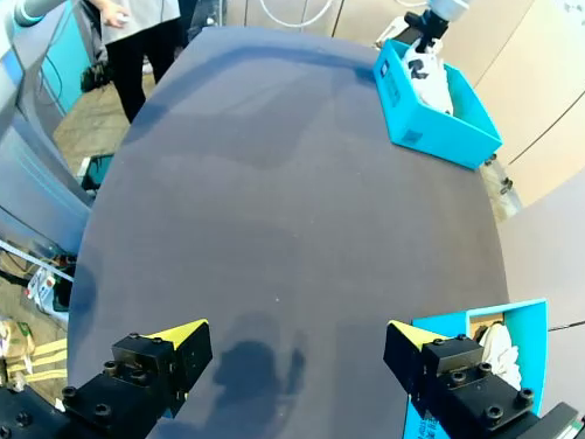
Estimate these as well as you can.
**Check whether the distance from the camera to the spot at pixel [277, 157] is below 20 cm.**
no

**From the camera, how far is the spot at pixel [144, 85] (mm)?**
Approximately 1599 mm.

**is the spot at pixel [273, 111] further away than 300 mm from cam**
yes

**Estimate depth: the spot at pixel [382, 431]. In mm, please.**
That's 287 mm.

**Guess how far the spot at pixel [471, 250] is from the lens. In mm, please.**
It's 460 mm away.

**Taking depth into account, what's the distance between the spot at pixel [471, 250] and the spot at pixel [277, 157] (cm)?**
They're about 48.6 cm apart.

